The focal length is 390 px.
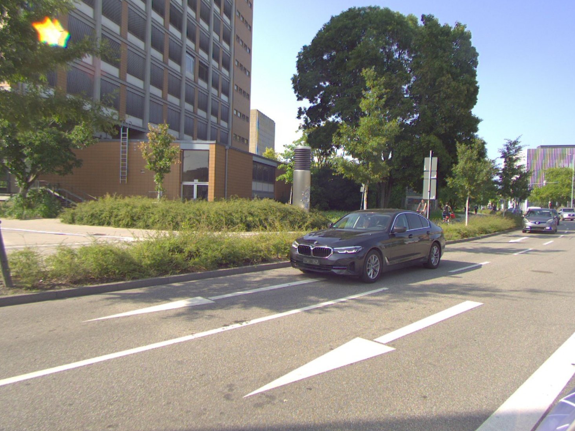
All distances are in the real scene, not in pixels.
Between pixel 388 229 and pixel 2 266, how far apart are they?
738cm

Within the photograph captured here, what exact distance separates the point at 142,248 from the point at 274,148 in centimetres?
6548

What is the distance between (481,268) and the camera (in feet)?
33.5

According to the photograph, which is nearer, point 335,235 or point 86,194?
point 335,235

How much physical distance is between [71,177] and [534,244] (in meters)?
27.9

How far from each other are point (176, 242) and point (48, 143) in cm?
1733

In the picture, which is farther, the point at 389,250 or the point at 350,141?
the point at 350,141

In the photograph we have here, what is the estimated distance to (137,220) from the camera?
1798 centimetres

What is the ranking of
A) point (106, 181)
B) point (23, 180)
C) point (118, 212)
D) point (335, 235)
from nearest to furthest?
point (335, 235) → point (118, 212) → point (23, 180) → point (106, 181)

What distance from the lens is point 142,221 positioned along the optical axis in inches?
695

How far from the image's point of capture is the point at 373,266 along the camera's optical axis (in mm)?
8089

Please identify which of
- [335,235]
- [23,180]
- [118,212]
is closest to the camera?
[335,235]

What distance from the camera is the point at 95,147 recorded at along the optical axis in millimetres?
26554

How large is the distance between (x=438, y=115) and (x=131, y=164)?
2385 cm

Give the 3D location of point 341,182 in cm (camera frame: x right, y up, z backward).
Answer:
(610, 360, -4538)

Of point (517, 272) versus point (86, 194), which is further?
point (86, 194)

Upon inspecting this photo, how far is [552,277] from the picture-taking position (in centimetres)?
903

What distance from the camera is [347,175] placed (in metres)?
14.8

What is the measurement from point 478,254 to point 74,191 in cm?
2560

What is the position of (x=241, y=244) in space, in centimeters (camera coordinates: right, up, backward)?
(-112, -68, -939)

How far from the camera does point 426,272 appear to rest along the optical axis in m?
9.29

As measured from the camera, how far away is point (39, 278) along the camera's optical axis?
267 inches

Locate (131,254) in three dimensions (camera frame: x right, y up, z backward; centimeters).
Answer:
(-317, -76, -776)
